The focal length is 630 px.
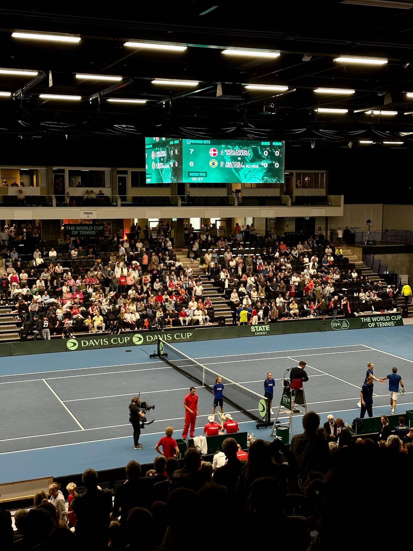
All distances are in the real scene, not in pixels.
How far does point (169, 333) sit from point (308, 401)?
10939 millimetres

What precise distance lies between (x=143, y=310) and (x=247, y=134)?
511 inches

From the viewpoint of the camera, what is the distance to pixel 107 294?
3206 centimetres

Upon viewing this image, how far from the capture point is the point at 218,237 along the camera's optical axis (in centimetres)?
4259

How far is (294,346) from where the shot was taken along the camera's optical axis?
2950 centimetres

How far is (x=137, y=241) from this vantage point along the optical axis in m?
39.1

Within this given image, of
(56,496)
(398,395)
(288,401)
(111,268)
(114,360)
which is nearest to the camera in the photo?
(56,496)

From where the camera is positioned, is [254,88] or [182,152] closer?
[254,88]

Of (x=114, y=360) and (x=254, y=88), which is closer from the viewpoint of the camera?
(x=254, y=88)

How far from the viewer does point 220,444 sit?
591 inches

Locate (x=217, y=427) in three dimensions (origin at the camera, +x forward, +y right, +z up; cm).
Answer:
(1588, 29, -383)

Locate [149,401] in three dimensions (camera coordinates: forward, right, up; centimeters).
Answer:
(2092, -191, -418)

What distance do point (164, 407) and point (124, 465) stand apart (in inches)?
189

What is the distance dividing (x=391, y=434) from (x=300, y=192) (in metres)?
37.1

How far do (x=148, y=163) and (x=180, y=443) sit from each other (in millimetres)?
19099

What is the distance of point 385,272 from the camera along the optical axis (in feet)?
141

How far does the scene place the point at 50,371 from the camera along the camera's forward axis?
2488 cm

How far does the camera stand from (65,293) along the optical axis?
101 ft

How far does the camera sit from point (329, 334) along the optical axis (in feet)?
106

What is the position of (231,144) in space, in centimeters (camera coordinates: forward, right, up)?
(3066, 121, 637)

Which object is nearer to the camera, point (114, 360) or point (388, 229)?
point (114, 360)

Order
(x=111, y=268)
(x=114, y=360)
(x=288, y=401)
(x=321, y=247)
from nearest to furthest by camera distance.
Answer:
1. (x=288, y=401)
2. (x=114, y=360)
3. (x=111, y=268)
4. (x=321, y=247)

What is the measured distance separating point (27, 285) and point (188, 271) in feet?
29.5
